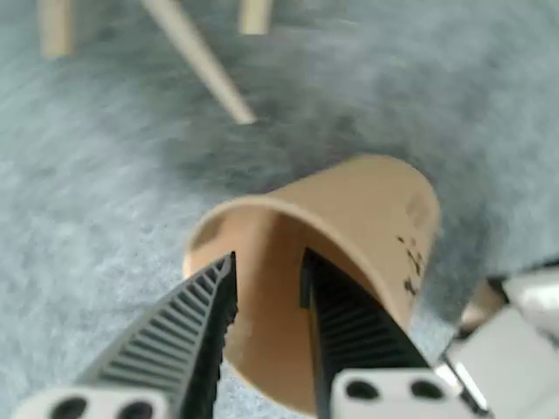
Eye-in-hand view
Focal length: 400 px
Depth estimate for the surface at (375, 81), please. 15.2 cm
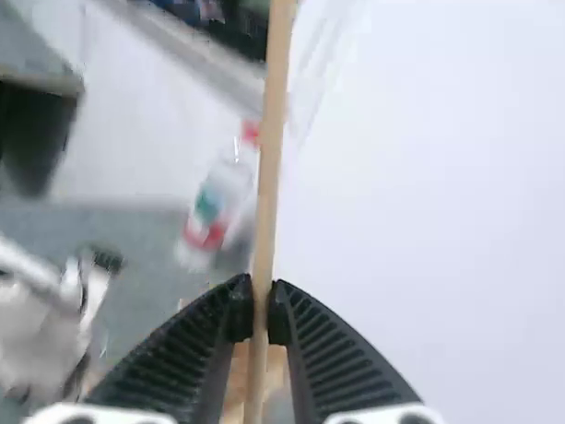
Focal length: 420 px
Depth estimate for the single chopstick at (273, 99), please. 11.4 cm
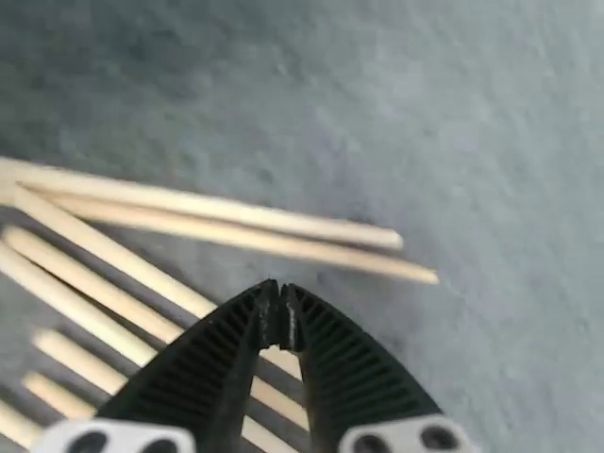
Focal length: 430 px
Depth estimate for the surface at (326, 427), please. 8.1 cm
